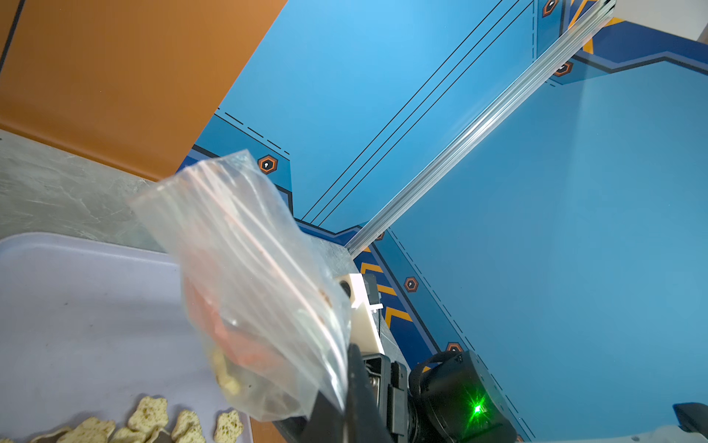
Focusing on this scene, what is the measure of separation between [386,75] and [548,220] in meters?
0.52

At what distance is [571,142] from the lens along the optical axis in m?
0.63

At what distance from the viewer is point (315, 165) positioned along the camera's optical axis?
0.59m

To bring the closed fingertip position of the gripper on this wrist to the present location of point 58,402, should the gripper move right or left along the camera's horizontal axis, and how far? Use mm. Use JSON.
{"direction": "left", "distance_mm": 226}

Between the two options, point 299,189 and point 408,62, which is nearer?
point 408,62

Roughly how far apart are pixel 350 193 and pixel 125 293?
53.5 cm

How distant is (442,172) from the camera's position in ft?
2.60

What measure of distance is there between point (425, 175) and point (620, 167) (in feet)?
1.44

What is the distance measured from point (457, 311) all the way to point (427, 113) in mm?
504

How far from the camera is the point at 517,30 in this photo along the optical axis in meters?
0.60

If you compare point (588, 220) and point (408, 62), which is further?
point (588, 220)

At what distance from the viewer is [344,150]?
1.966ft

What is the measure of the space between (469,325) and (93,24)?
2.832 ft

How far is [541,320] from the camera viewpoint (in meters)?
0.57

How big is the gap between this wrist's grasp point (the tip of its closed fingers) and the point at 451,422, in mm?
198

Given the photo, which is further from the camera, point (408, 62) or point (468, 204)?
point (468, 204)

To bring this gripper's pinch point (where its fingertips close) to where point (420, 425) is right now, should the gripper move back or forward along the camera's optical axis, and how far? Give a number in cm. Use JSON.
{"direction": "forward", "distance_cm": 14.2}

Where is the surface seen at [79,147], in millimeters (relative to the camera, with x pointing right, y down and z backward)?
(-392, -96, -363)

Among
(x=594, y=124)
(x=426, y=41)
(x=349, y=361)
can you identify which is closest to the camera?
(x=349, y=361)

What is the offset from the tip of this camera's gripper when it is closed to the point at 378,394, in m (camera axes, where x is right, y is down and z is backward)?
(0.024, 0.072, -0.088)

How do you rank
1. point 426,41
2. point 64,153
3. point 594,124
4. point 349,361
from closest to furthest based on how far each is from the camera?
point 349,361 → point 64,153 → point 426,41 → point 594,124

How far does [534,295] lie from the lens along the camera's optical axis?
0.59m

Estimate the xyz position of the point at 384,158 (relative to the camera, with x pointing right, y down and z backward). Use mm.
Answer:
(106, -151, -687)

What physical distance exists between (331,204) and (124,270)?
0.48 m

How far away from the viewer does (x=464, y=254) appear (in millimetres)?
704

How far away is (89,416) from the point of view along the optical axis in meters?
0.20

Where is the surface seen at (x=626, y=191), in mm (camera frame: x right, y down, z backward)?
(625, -53, -552)
